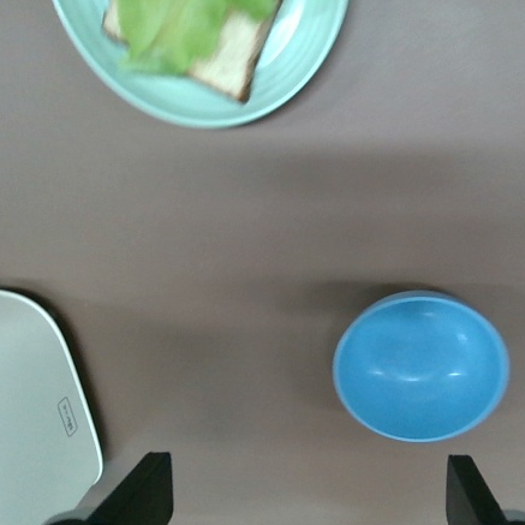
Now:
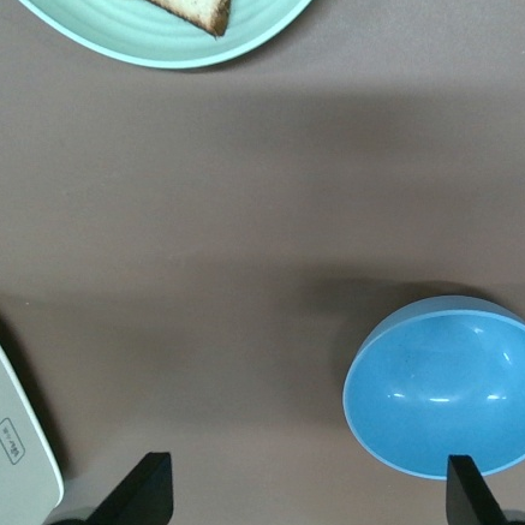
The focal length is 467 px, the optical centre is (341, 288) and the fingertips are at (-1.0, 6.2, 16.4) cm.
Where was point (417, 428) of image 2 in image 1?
[395, 400]
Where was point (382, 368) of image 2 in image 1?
[364, 349]
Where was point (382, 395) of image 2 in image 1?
[366, 373]
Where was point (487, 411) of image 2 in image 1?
[449, 386]
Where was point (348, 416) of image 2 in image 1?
[339, 389]
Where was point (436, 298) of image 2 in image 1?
[405, 292]
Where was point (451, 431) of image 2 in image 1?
[422, 403]
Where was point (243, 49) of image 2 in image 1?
[260, 113]
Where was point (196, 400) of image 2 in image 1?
[217, 384]
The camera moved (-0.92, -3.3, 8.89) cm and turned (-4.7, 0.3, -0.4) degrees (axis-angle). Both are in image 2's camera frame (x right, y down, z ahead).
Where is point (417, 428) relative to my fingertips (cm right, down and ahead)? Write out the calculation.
Same point in image 1: (395, 400)
Lens distortion: small
Corrected for the turn = (395, 400) rotated by (4.7, -0.3, 0.4) degrees = (391, 360)
Parallax in y = 360 - 428 = -68 px
Pixels from centre = 360 - 288 = 72 px
Depth = (focal length * move down - pixels from centre * move ahead) / parallax = (467 * (-3.3) - 72 * 8.89) / (-68) = (-1541.1 - 640.08) / (-68) = -2181.18 / (-68) = 32.1 cm
Right of the camera = (x - centre x) * depth / focal length = (417 - 341) * 32.1 / 467 = 5.2 cm
Down from the camera = (y - centre y) * depth / focal length = (428 - 288) * 32.1 / 467 = 9.6 cm
Offset = (right, down, depth) - fingertips = (5.2, 9.6, 32.1) - (-1.0, 6.2, 16.4) = (6.2, 3.4, 15.7) cm
Between the fingers? no
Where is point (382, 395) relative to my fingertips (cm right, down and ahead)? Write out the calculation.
Same point in image 1: (366, 373)
Lens distortion: small
Corrected for the turn = (366, 373) rotated by (4.7, -0.3, 0.4) degrees = (363, 334)
Parallax in y = 334 - 395 = -61 px
Pixels from centre = 334 - 288 = 46 px
Depth = (focal length * move down - pixels from centre * move ahead) / parallax = (467 * (-3.3) - 46 * 8.89) / (-61) = (-1541.1 - 408.94) / (-61) = -1950.04 / (-61) = 32.0 cm
Right of the camera = (x - centre x) * depth / focal length = (382 - 341) * 32.0 / 467 = 2.8 cm
Down from the camera = (y - centre y) * depth / focal length = (395 - 288) * 32.0 / 467 = 7.3 cm
Offset = (right, down, depth) - fingertips = (2.8, 7.3, 32.0) - (-1.0, 6.2, 16.4) = (3.8, 1.1, 15.6) cm
Between the fingers? no
